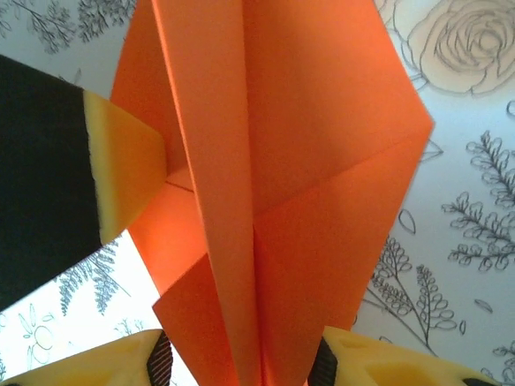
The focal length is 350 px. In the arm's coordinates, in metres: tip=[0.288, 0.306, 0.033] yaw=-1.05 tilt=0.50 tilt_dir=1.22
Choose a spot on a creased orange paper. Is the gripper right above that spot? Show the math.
Creased orange paper: at (286, 109)
Where the gripper would land: (239, 343)
Offset right in the image ≈ 0.011 m
Offset up in the image ≈ 0.064 m
Image right, in the arm's axes = (cos(yaw), sin(yaw)) = (cos(-1.05), sin(-1.05)) = (0.498, -0.867)
Image up, in the arm's axes = (-sin(yaw), cos(yaw)) = (0.867, 0.498)
Move = offset right × image right + offset up × image up = 0.011 × (0.498, -0.867) + 0.064 × (0.867, 0.498) = (0.061, 0.022) m
Goal = tip + move = (0.288, 0.306) + (0.061, 0.022) = (0.349, 0.328) m
Length of the move = √(0.061² + 0.022²) = 0.065 m
Lined up (within 0.02 m)? 0.065 ≥ 0.02, so no
